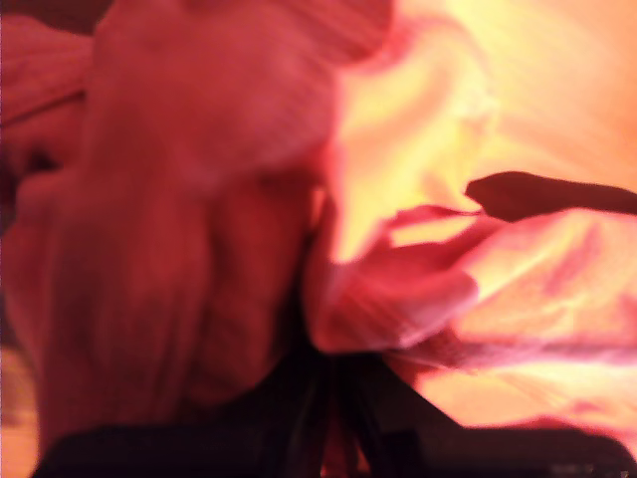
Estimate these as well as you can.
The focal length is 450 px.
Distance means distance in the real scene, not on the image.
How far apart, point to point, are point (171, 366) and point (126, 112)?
roughly 5.6 cm
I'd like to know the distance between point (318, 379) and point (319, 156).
roughly 4.9 cm
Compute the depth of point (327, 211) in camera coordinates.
roughly 9.6 cm
